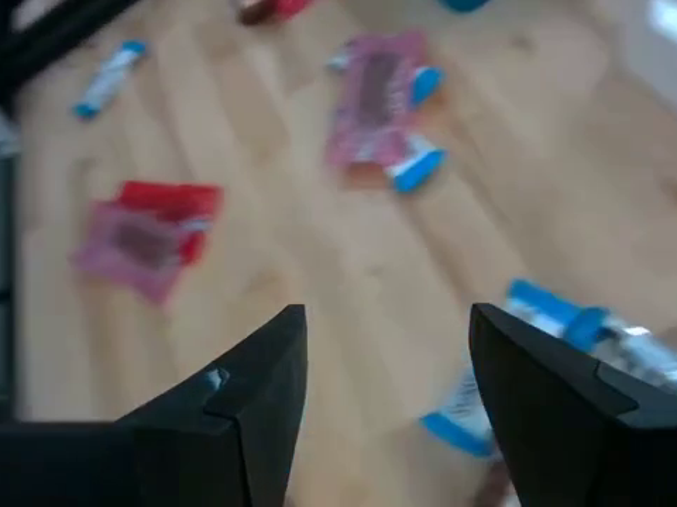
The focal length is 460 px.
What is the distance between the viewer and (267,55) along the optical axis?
1.322 feet

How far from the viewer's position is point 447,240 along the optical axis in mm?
269

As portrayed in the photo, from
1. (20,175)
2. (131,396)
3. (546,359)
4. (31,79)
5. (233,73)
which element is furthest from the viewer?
(31,79)

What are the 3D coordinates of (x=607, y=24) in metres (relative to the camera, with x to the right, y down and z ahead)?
(0.170, -0.145, 0.280)

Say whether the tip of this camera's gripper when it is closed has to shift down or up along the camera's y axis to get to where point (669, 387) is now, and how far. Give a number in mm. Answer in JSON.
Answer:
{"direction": "down", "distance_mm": 38}

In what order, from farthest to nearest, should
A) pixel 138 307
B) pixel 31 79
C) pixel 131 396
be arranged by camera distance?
1. pixel 31 79
2. pixel 138 307
3. pixel 131 396

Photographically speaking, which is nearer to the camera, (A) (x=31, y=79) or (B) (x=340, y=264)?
(B) (x=340, y=264)

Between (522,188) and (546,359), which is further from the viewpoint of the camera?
(522,188)

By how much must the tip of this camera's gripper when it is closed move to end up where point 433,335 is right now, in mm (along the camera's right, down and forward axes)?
(37, 27, 141)

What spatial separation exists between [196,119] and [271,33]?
0.103m

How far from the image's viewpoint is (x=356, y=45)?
34.3 cm

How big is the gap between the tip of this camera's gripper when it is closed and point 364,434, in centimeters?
15.7

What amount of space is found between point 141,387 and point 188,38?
343 mm

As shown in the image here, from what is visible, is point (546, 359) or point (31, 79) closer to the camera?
point (546, 359)

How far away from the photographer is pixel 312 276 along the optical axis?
11.64 inches

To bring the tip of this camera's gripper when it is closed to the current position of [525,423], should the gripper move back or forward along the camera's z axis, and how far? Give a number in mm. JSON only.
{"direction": "back", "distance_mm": 28}

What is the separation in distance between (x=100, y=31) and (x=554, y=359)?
24.98 inches

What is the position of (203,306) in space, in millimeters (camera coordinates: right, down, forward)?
(-93, 37, 322)

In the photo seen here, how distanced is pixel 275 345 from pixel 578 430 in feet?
0.163

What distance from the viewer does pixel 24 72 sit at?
56.2 centimetres

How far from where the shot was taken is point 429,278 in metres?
0.264

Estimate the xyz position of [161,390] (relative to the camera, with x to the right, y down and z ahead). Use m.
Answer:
(-0.117, 0.091, 0.309)

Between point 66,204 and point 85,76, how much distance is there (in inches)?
6.98

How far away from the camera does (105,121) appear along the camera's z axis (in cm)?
46.5

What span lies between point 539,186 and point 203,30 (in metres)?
0.371

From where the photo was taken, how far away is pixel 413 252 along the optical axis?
0.274 metres

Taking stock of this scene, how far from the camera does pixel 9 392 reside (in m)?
0.362
